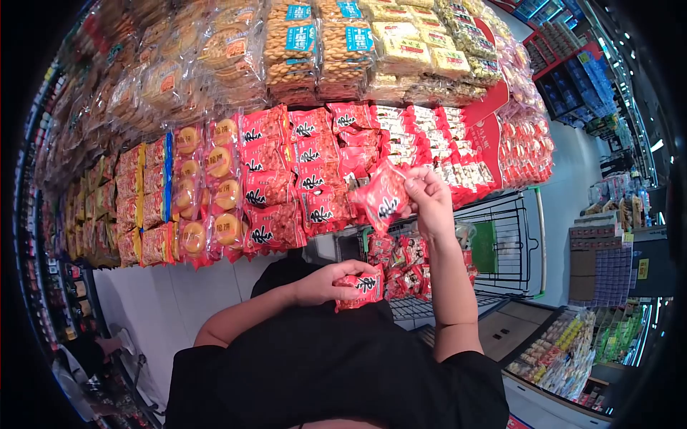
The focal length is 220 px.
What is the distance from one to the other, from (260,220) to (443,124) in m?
0.508

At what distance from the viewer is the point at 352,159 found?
46.8 cm

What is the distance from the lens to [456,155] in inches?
19.92

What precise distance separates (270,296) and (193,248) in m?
0.160

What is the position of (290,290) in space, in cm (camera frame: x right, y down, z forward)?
(-9.7, 12.8, 33.5)

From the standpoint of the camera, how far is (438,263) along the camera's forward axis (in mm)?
351

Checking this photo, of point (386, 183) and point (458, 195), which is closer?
point (386, 183)

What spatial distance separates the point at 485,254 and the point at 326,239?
3.249ft

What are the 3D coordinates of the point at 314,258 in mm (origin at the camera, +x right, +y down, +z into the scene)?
(-235, 301, 1410)

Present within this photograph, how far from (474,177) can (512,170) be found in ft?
0.674

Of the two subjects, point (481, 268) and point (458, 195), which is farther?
point (481, 268)

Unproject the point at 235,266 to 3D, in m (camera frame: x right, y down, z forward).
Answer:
(-0.761, 0.356, 1.288)

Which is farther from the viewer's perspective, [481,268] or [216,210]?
[481,268]

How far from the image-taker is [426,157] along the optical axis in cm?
48.9

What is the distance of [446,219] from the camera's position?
1.026ft

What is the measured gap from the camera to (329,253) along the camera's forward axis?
1.449 meters

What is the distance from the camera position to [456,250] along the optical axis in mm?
321

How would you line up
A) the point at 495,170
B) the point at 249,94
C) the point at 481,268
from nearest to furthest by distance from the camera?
the point at 249,94 < the point at 495,170 < the point at 481,268

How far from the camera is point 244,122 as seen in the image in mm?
359

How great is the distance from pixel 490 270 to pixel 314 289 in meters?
0.994

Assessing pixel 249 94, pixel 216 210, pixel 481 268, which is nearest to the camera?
pixel 249 94

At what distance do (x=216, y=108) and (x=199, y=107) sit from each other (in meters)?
0.048

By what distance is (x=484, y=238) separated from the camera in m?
0.955
